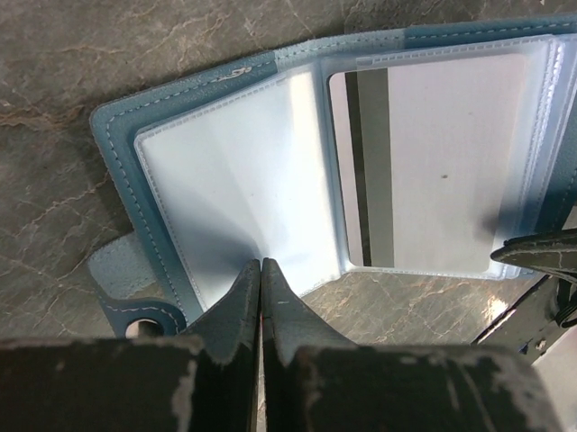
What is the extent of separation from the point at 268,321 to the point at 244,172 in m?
0.057

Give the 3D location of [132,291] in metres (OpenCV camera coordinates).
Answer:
(-0.054, 0.026, 0.132)

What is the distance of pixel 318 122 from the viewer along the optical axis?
0.136 m

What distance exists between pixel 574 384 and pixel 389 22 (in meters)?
0.581

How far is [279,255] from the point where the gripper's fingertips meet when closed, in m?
0.009

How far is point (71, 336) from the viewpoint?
0.417 feet

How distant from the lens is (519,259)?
137 millimetres

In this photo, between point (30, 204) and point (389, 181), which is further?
point (389, 181)

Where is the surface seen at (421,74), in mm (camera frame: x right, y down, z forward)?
(38, -41, 115)

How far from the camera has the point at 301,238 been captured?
6.07 inches

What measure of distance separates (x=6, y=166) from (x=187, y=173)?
48 mm

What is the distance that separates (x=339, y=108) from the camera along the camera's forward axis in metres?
0.128

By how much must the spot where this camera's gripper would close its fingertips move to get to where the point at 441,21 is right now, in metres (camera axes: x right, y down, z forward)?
(0.069, -0.094, 0.003)

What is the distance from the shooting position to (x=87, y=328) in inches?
5.10

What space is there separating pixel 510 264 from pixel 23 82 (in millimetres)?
159

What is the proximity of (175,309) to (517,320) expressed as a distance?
29.9 centimetres

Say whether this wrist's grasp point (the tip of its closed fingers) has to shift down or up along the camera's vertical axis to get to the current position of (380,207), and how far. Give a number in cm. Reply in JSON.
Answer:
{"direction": "up", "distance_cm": 2.2}

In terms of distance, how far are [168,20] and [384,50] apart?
0.066 metres

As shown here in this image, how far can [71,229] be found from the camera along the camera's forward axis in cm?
11.3

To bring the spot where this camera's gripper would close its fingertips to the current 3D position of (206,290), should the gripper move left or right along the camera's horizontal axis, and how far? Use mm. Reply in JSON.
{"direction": "left", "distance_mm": 19}

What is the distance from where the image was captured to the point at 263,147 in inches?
5.04

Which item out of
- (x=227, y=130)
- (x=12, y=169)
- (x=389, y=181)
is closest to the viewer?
(x=12, y=169)

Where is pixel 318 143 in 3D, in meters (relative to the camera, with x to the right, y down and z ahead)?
(0.010, -0.026, 0.139)

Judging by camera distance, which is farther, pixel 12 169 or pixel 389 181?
pixel 389 181

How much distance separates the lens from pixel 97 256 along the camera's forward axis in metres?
0.120

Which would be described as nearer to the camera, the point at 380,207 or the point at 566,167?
the point at 566,167

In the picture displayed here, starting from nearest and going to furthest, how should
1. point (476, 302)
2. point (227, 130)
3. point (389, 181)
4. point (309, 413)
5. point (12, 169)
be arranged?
point (309, 413) → point (12, 169) → point (227, 130) → point (389, 181) → point (476, 302)
